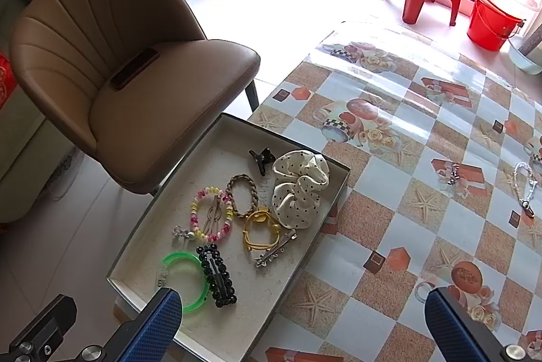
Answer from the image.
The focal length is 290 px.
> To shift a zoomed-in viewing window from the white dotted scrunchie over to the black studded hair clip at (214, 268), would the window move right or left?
Left
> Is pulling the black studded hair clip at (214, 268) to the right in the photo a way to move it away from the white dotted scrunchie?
No
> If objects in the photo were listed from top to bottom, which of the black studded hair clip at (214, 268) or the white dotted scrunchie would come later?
The black studded hair clip
